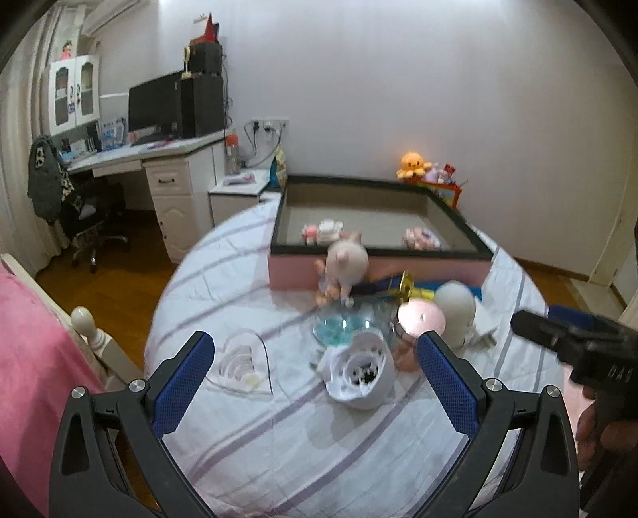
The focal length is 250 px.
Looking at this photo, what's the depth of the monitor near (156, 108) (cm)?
Estimated at 111.7 centimetres.
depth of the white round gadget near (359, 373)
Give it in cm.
About 16.7 centimetres.
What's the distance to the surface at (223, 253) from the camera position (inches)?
Maybe 12.2 inches.
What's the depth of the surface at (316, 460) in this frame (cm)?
I'd say 12.8 centimetres.
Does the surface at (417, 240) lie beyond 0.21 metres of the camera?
yes
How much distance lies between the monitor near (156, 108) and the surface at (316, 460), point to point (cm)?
That's roughly 181.8 centimetres.
